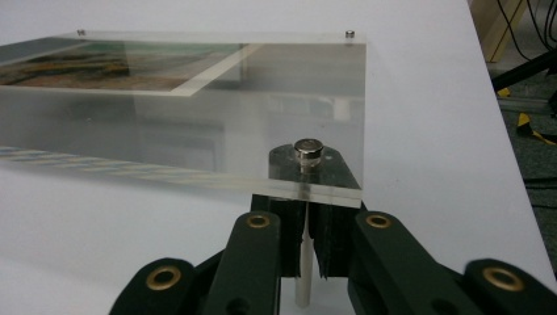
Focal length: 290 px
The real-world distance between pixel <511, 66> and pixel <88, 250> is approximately 67 inches.
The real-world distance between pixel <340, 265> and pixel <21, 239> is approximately 7 inches.
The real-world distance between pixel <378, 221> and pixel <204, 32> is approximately 12 inches.
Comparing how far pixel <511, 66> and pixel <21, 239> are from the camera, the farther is pixel <511, 66>.
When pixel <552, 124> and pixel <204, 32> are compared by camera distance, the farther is pixel <552, 124>.
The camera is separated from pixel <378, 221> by 3 inches.
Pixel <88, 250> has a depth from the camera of 6 inches.
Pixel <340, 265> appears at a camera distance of 3 inches.
